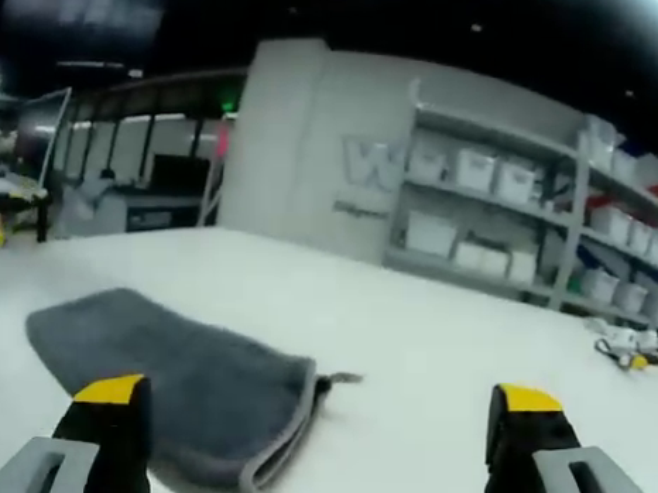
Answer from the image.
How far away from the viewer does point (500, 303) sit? Around 0.92 m.
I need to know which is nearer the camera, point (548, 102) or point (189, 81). Point (548, 102) is the nearer one.
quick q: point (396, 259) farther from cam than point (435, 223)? yes
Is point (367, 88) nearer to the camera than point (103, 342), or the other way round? The nearer one is point (103, 342).
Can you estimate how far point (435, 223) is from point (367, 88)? 1.48 m
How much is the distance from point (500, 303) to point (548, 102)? Around 2.70 m, point to point.
